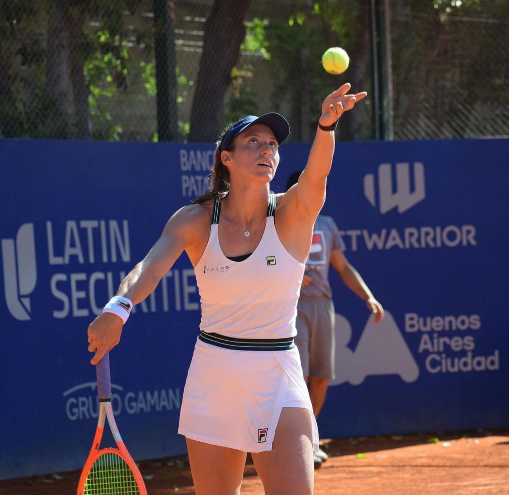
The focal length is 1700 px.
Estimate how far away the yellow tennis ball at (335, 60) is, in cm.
746.5
